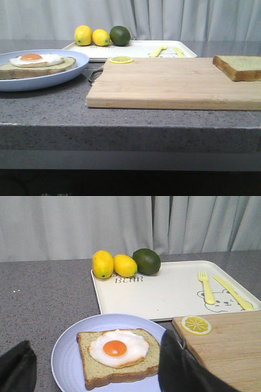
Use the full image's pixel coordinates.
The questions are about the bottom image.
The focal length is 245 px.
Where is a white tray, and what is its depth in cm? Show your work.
Position in the image: (162, 294)
Endpoints: (97, 298), (239, 283)
Size in pixels = √((239 − 97)² + (298 − 283)²) = 143 px
True size ≈ 38.0 cm
Depth = focal length × true size ÷ size in pixels = 245 × 38.0 ÷ 143 = 65.1 cm
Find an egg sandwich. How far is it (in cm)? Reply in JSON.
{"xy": [117, 356], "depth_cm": 40.4}
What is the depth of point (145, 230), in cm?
76.7
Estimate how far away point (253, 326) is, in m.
0.500
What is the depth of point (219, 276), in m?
0.703
